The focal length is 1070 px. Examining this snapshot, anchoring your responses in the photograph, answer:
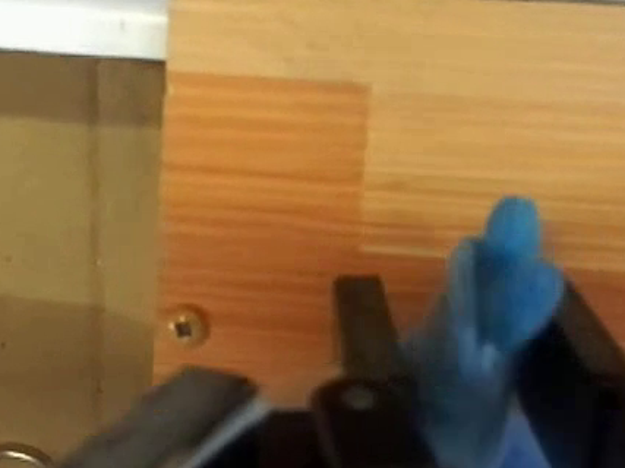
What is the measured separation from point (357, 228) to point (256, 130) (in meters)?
0.03

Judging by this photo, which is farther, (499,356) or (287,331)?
(287,331)

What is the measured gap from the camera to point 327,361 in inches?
7.96

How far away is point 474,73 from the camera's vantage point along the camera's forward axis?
19.4 cm

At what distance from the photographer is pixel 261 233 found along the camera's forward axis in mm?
201

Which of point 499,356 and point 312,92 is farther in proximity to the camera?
point 312,92

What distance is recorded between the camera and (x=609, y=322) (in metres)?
0.20

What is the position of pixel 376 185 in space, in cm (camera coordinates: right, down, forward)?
(1.2, -0.9, 19.8)

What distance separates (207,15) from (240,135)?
0.90 inches

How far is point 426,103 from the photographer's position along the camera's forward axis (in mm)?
195

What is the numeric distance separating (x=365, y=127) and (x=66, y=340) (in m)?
0.15

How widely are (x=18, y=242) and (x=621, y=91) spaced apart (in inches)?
7.30

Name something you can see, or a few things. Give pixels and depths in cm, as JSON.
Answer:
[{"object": "blue toy", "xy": [493, 306], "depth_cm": 16.3}]

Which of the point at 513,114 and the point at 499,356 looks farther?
the point at 513,114

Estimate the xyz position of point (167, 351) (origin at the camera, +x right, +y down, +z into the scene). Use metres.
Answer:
(-0.028, 0.023, 0.206)

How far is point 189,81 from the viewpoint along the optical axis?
19.9cm

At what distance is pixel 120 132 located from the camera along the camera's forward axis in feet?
0.99

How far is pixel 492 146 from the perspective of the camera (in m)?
0.20
